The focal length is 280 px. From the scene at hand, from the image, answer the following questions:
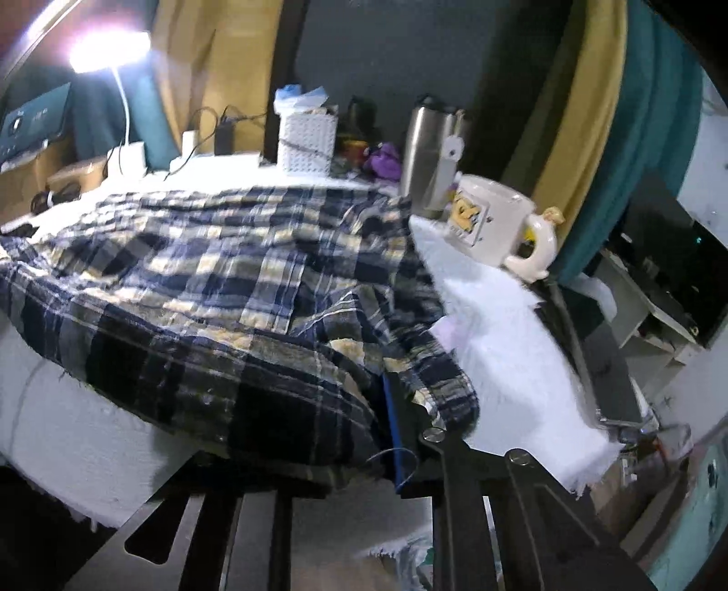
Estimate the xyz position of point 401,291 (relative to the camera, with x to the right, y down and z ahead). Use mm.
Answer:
(24, -13, 171)

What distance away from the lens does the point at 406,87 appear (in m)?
0.434

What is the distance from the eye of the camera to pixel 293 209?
10.38 inches

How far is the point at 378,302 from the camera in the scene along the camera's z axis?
0.501 feet

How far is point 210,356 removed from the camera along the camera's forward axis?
0.077m

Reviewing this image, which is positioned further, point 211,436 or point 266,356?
point 266,356

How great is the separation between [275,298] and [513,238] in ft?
0.840

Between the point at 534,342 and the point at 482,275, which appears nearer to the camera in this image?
the point at 534,342

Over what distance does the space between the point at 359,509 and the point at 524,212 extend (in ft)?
0.979

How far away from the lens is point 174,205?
0.269 meters

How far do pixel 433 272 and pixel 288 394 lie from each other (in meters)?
0.220

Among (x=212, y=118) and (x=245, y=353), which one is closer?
(x=245, y=353)

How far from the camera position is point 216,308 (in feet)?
0.470

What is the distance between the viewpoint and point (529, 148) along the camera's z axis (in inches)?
18.80

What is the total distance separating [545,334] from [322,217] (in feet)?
0.779

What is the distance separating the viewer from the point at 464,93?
1.439 feet

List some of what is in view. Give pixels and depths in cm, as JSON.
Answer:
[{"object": "cream mug", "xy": [492, 223], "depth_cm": 26.4}, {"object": "steel tumbler", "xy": [428, 155], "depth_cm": 30.1}]

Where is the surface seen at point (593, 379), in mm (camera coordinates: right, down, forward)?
(179, 51, 156)
